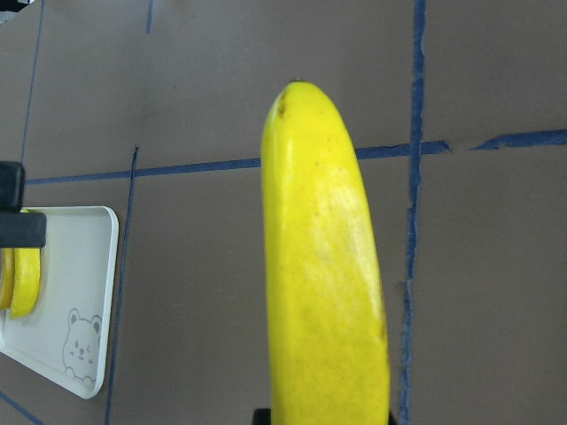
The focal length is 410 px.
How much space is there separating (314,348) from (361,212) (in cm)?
3.9

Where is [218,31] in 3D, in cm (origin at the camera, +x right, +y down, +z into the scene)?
(-8.0, -21.8, 49.7)

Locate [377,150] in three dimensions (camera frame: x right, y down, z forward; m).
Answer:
(0.080, -0.052, 0.352)

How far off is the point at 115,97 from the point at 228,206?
0.311 m

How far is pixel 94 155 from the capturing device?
2.120 feet

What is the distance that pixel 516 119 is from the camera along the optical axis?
290 millimetres

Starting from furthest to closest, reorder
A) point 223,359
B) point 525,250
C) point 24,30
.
point 24,30
point 223,359
point 525,250

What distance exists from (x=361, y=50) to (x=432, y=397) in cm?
29.6

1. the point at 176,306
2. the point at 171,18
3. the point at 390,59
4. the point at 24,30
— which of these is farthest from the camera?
the point at 24,30

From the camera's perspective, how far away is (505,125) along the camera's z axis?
0.294 meters

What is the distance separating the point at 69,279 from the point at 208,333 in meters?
0.324

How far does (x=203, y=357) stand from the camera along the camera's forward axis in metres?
0.451

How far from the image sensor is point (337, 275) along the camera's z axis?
0.109 meters

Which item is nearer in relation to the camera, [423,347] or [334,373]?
[334,373]

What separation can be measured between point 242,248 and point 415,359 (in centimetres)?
20.3

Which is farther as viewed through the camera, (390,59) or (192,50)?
(192,50)

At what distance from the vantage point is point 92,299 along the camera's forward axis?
1.961 ft

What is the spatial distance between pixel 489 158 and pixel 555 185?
0.150 ft

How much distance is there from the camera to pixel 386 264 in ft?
1.103

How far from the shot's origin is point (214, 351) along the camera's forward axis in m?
0.442

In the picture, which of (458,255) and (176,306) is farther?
(176,306)

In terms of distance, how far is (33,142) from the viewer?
800mm

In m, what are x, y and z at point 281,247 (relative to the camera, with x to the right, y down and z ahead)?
(-0.001, 0.010, 0.111)
